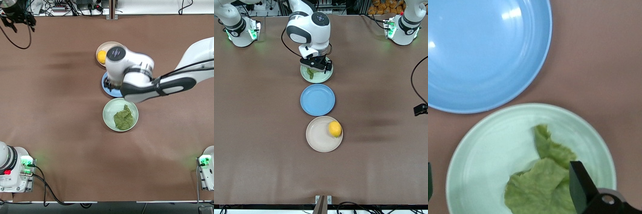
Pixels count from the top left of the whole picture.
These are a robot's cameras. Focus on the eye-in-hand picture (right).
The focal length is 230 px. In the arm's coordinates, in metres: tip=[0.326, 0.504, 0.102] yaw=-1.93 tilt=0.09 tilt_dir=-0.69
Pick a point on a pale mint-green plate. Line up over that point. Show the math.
Pale mint-green plate: at (485, 157)
Where the gripper would land: (503, 130)
Error right in the image ≈ -0.021 m
Error up in the image ≈ -0.031 m
Image right, in the arm's axes = (cos(yaw), sin(yaw)) = (cos(-1.93), sin(-1.93)) = (-0.352, -0.936)
Image up, in the arm's axes = (-sin(yaw), cos(yaw)) = (0.936, -0.352)
Move = error right × image right + error up × image up = -0.021 × (-0.352, -0.936) + (-0.031) × (0.936, -0.352) = (-0.022, 0.031) m
New position = tip + move = (0.326, 0.504) + (-0.022, 0.031) = (0.304, 0.535) m
Length of the move = √((-0.022)² + 0.031²) = 0.038 m
Lined up before the move (within 0.02 m)? 0.038 ≥ 0.02, so no
